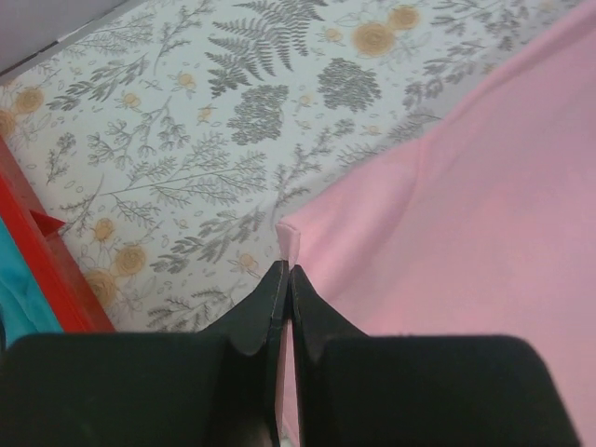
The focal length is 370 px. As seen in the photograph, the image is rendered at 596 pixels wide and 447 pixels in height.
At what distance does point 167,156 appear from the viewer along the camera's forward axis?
345 millimetres

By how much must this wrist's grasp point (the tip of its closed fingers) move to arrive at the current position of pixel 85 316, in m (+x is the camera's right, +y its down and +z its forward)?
(-0.139, 0.043, 0.098)

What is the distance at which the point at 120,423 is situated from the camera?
0.029 meters

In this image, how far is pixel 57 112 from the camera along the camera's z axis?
0.361m

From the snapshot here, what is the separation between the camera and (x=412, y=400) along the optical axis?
0.097ft

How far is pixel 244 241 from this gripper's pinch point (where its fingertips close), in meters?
0.179

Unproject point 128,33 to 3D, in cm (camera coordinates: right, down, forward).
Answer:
(-16.9, -20.3, 37.9)

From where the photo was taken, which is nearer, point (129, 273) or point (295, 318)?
point (295, 318)

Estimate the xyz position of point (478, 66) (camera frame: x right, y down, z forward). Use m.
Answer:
(0.184, -0.157, 0.354)

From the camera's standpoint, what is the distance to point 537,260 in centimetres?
30.8

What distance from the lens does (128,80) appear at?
36.6 cm

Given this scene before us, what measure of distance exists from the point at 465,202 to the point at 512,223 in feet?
0.143

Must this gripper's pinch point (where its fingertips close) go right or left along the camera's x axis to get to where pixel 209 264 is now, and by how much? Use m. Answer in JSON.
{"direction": "left", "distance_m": 0.069}

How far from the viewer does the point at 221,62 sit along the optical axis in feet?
1.200

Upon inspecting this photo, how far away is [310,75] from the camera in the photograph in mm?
358

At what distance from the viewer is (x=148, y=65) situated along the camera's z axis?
36.9 centimetres

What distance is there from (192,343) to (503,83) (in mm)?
405

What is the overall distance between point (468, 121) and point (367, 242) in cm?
15.4

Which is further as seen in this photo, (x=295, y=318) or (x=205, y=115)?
(x=205, y=115)

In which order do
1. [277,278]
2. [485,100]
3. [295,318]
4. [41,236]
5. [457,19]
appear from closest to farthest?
[295,318], [277,278], [41,236], [485,100], [457,19]

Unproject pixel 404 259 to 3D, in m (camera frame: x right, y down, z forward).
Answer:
(0.098, 0.028, 0.315)

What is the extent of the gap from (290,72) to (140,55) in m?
0.156

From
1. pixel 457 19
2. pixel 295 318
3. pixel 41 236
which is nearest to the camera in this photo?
pixel 295 318

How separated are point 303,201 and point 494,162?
17.7 cm

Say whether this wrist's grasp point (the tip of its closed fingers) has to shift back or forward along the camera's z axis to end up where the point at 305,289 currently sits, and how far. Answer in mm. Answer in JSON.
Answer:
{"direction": "back", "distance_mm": 39}

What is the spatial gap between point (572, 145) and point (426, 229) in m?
0.156
